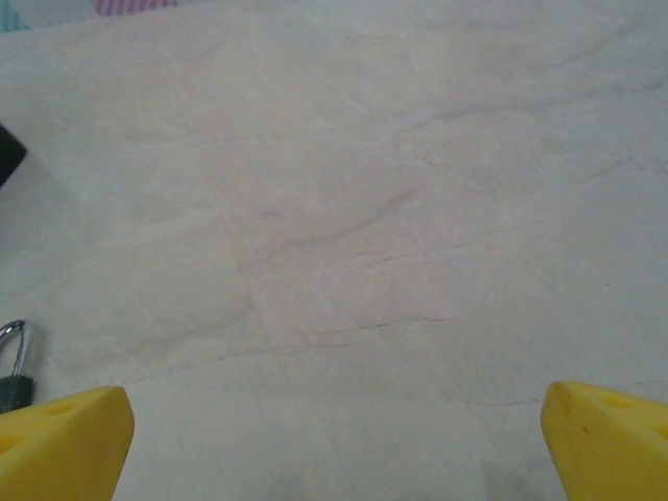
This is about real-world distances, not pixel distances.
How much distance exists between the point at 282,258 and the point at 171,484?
0.100 m

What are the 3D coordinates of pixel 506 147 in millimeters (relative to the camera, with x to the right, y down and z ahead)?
(90, -53, 208)

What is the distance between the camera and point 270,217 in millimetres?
209

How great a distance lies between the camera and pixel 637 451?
65 millimetres

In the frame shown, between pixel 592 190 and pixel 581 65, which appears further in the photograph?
pixel 581 65

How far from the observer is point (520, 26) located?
10.37 inches

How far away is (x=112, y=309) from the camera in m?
0.195

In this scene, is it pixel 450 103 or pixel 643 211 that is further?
pixel 450 103

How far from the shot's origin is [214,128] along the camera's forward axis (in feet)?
0.852

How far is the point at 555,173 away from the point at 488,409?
4.63 inches

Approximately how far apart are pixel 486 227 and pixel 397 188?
0.048 m

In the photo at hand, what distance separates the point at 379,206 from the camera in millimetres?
201

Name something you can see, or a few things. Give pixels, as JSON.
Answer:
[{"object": "padlock", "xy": [13, 367]}]

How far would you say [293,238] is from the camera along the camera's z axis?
0.654 feet

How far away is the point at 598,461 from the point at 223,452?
121 millimetres

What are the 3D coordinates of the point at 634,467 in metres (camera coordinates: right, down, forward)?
(0.050, 0.035, 0.066)

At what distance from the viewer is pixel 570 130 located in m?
0.207

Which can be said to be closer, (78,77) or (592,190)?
(592,190)
